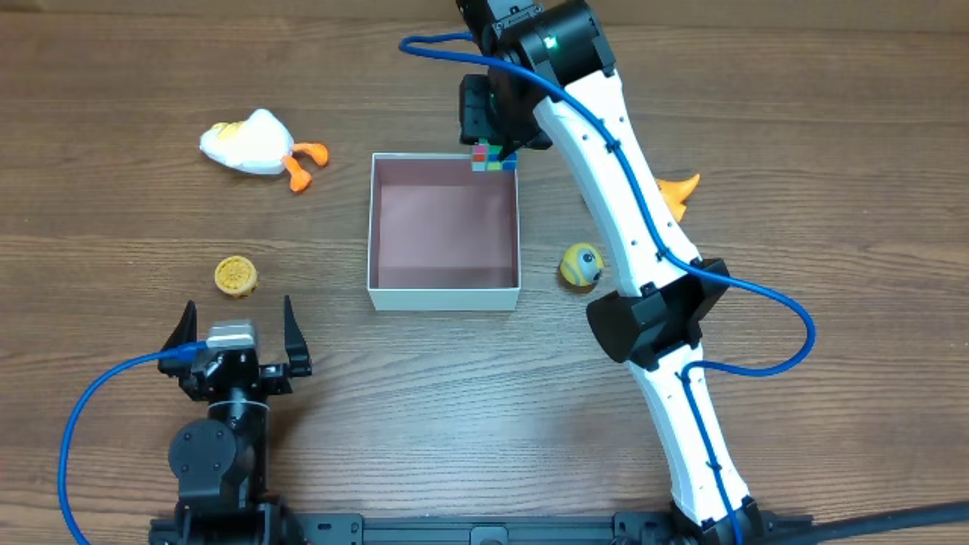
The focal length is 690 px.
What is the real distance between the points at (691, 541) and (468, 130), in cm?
47.8
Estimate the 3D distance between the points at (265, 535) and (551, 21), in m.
0.52
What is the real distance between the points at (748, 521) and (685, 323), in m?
0.23
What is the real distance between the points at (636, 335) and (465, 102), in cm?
30.8
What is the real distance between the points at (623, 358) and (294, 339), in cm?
33.2
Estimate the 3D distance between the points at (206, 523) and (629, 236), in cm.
46.3
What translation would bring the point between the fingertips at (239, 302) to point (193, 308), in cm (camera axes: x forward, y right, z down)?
-1.0, -4.7, 0.6
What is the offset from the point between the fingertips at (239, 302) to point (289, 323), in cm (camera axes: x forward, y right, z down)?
-2.7, 6.2, 2.1
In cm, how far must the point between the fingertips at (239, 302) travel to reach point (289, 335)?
8.3
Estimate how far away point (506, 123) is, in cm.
68.8
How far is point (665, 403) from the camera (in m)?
0.64
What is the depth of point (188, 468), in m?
0.58
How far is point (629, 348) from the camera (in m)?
0.59
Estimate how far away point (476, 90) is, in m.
0.72
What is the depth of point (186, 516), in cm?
64.0
